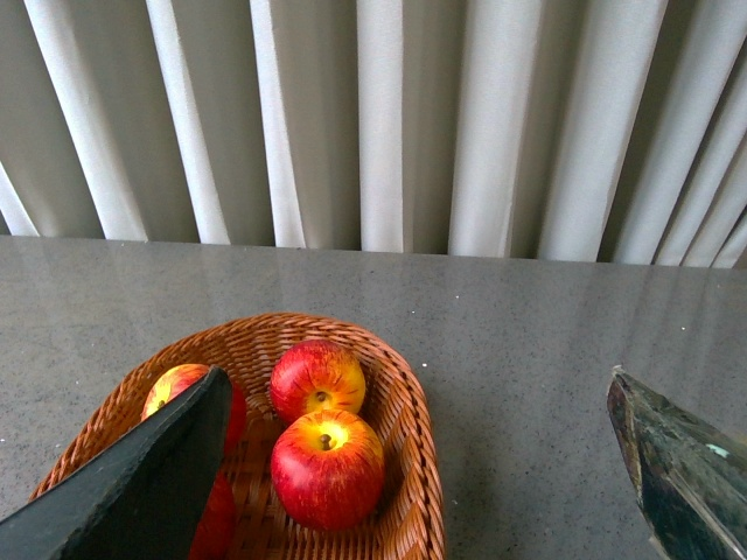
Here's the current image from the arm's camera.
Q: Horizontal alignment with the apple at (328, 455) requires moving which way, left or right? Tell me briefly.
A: From the hand's current position, the apple at (328, 455) is to the left.
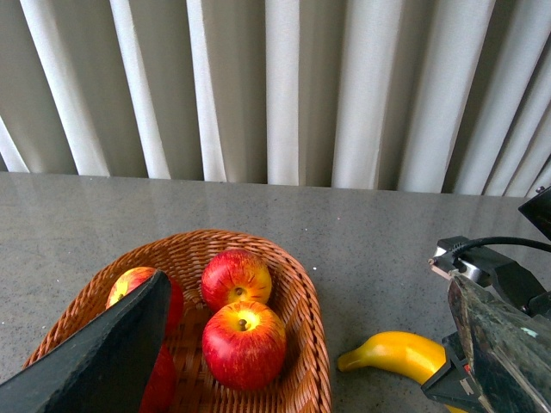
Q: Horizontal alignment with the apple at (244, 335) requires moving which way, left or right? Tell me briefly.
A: From the hand's current position, the apple at (244, 335) is to the left.
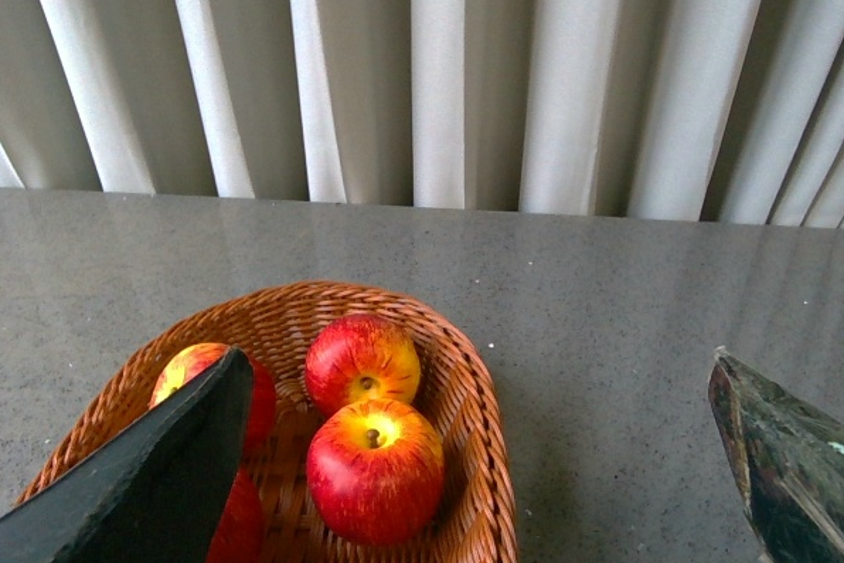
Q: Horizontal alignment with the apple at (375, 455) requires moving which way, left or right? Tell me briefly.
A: From the hand's current position, the apple at (375, 455) is to the left.
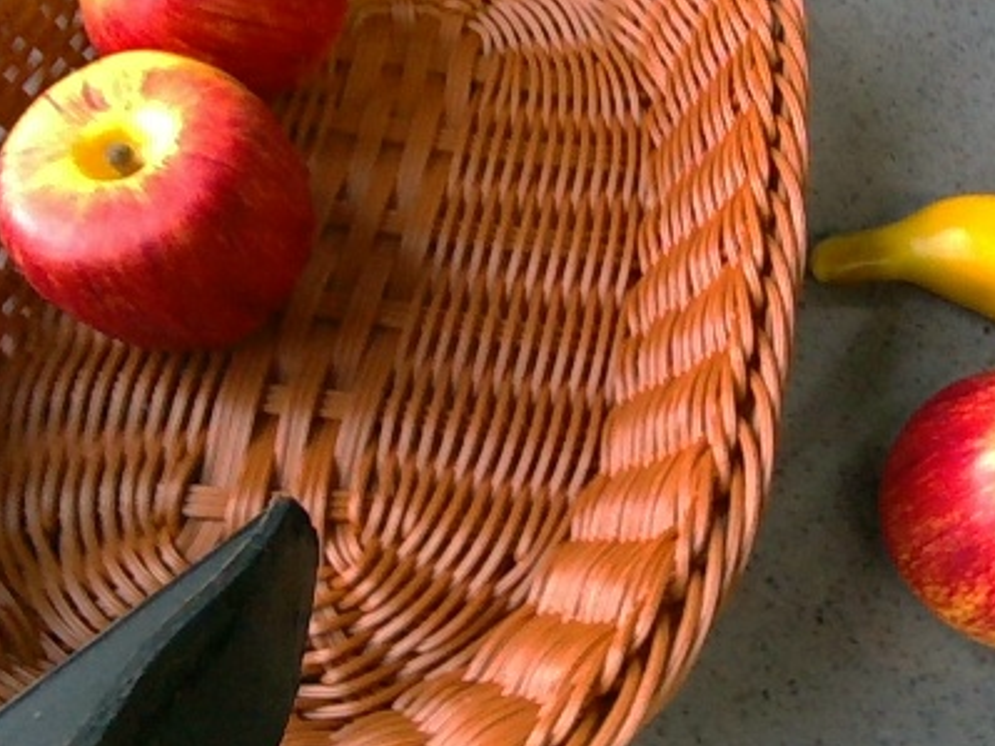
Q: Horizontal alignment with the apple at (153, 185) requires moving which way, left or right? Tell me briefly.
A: From the hand's current position, the apple at (153, 185) is to the left.
